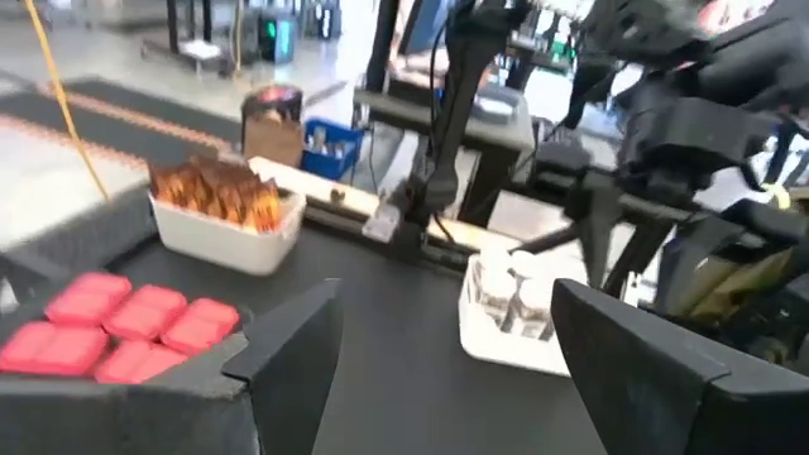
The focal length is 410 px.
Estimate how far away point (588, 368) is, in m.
0.09
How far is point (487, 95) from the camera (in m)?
1.19
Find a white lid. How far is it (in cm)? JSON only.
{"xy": [498, 283], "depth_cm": 54.8}
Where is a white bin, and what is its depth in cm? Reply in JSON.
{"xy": [200, 235], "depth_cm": 58.1}
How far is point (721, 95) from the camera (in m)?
0.31
